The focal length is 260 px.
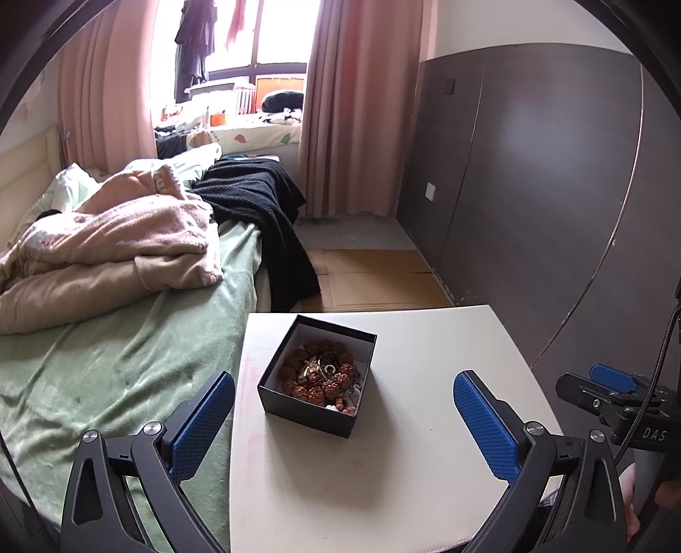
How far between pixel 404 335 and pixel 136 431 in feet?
1.30

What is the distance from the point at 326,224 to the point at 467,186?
36.38 inches

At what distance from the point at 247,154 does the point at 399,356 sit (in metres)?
1.56

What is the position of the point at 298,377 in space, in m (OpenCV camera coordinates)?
(-0.051, 0.095, 0.289)

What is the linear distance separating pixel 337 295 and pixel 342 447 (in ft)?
2.91

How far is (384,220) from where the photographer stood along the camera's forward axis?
1.75 metres

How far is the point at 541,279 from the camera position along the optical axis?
2.049 ft

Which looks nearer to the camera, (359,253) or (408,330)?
(408,330)

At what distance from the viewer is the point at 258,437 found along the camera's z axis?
0.809ft

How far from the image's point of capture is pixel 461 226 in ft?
3.42

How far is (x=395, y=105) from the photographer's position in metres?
1.21

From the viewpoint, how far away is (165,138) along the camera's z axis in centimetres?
119.2

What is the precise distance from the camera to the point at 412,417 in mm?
284

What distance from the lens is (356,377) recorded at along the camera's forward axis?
299 mm

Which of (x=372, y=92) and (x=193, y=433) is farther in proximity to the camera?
(x=372, y=92)

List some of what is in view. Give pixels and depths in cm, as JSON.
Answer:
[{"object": "bench", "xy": [383, 467], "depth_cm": 23.3}, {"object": "black box", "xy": [318, 376], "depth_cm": 28.7}]

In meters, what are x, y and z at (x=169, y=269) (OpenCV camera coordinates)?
(-0.299, -0.045, 0.381)

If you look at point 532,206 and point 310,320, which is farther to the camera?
point 532,206
